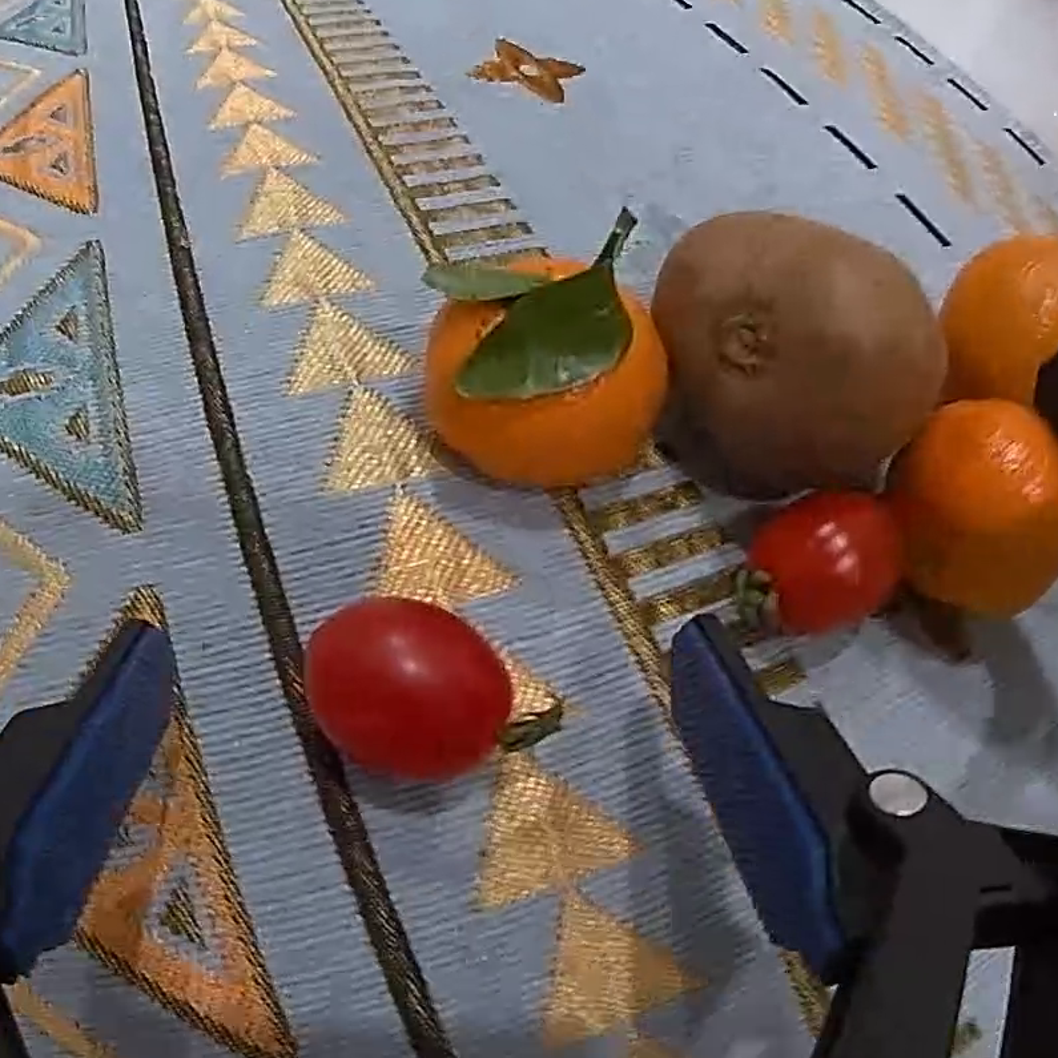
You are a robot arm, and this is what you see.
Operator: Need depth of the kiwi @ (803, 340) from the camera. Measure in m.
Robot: About 0.132 m.
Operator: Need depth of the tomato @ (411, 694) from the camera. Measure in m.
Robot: About 0.111 m.
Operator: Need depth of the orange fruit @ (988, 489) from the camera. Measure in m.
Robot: About 0.120 m.
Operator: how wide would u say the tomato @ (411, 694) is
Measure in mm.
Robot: About 31 mm.
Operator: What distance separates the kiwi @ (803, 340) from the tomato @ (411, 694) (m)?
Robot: About 0.088 m.
